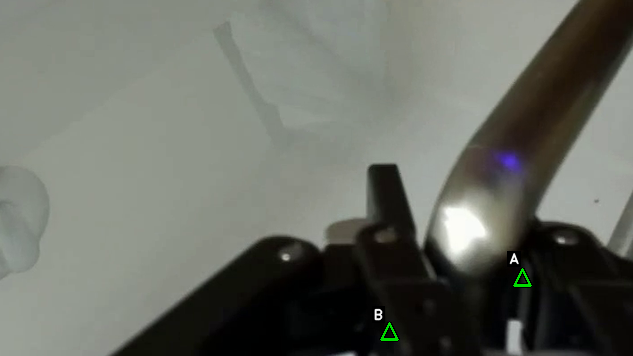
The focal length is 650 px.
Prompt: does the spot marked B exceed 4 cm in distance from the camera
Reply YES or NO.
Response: YES

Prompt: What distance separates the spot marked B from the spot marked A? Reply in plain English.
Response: Roughly 5.8 cm.

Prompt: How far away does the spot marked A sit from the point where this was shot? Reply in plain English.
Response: Maybe 14.2 cm.

